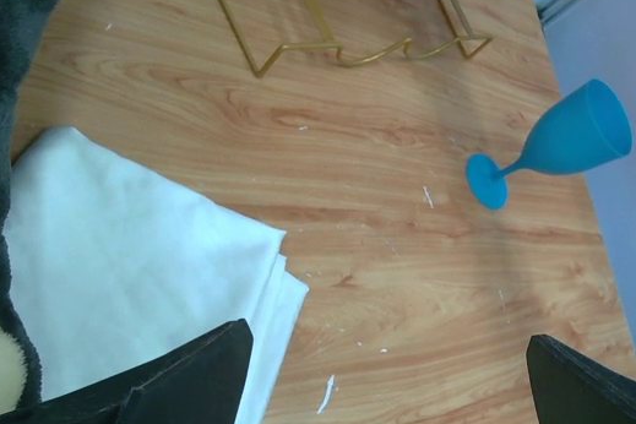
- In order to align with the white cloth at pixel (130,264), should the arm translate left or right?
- Left
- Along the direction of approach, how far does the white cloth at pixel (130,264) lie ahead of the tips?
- ~4.8 in
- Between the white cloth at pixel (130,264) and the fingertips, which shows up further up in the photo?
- The white cloth at pixel (130,264)
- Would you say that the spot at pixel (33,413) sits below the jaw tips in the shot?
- Yes
